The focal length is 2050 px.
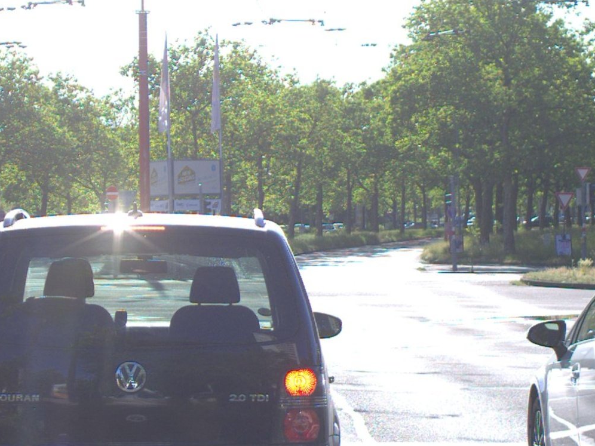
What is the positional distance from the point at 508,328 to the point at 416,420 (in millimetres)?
18633

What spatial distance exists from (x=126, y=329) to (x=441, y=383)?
42.3 feet

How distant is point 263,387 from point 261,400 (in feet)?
0.20

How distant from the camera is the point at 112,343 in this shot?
968 centimetres

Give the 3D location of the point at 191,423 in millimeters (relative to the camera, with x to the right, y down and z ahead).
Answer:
(-416, 783, 8026)

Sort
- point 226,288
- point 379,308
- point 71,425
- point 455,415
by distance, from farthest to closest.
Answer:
point 379,308 → point 455,415 → point 226,288 → point 71,425

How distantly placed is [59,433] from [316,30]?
3114 cm

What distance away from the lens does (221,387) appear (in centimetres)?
800

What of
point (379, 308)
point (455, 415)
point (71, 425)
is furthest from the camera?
point (379, 308)

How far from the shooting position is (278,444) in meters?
8.01

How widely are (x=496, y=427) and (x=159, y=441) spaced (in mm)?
9011

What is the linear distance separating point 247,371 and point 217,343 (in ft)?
0.55

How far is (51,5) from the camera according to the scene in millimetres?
33001

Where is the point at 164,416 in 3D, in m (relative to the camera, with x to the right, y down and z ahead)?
(-0.52, 0.75, 8.00)

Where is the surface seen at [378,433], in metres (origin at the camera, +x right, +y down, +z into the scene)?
(0.64, 1.66, 16.28)

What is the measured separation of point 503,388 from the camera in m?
21.1

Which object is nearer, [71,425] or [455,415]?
[71,425]

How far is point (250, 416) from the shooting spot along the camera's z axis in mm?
7973

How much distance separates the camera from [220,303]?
8.06 m

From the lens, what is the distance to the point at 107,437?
796 cm

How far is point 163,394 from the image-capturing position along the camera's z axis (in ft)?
26.1

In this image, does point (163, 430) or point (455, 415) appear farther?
point (455, 415)
